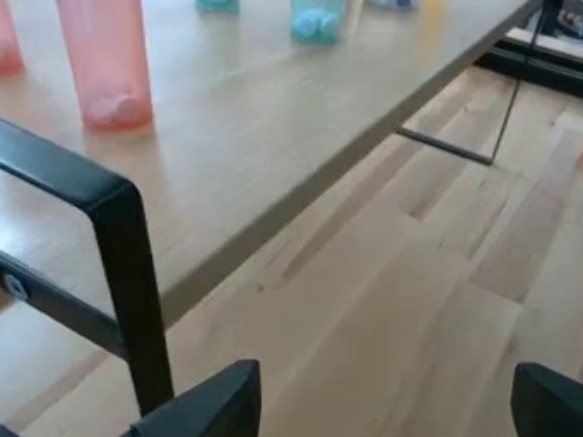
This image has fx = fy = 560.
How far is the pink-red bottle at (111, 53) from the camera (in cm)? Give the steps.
Real size ≈ 2.3 cm
Opposite edges: (69, 57), (144, 50)
Size in pixels = √((144 - 69)² + (57 - 50)²) = 75 px
Distance = focal length · real size / size in pixels = 560 · 2.3 / 75 = 17.2 cm
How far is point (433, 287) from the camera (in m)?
0.36
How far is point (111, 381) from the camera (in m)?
0.28
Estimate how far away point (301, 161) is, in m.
0.18
